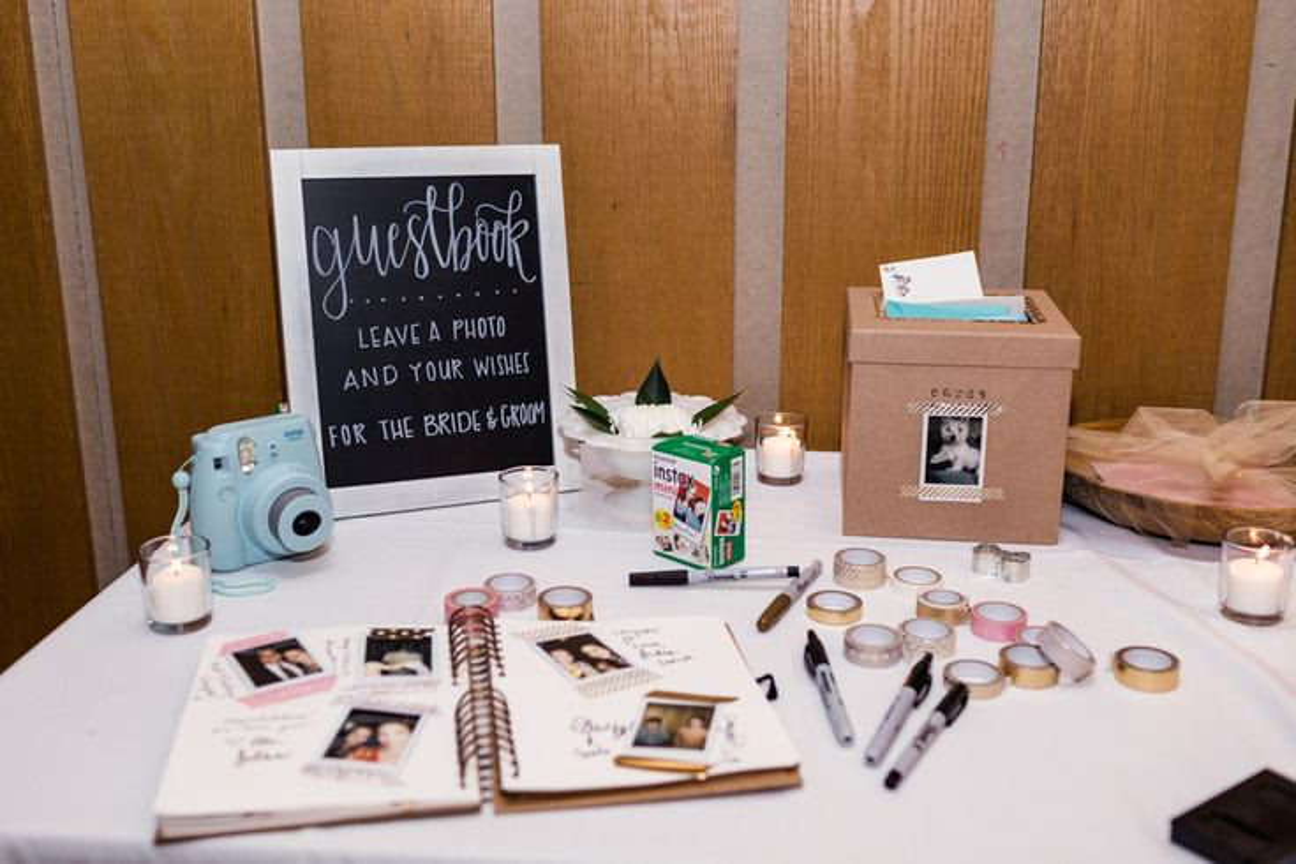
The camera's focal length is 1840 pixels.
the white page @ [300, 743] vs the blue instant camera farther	the blue instant camera
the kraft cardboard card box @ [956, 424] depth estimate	1.49 metres
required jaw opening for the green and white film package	0.07 metres
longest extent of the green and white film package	0.10 metres
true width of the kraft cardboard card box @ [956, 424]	0.23 metres
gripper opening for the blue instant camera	0.11 metres
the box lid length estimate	0.19 metres
